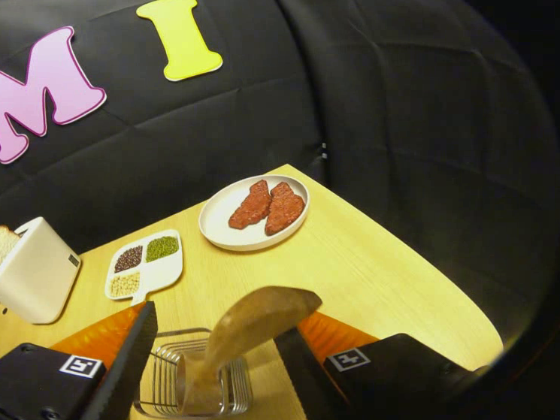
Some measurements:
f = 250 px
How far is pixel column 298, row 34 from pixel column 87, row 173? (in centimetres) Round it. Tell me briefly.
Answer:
80 cm
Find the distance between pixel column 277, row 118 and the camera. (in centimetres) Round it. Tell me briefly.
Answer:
I'd estimate 71 cm.
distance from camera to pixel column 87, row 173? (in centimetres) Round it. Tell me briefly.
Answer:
Roughly 45 cm.
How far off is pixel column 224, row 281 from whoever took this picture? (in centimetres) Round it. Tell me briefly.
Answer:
Depth: 32 cm.
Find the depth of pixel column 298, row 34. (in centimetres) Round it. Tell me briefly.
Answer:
I'd estimate 60 cm.
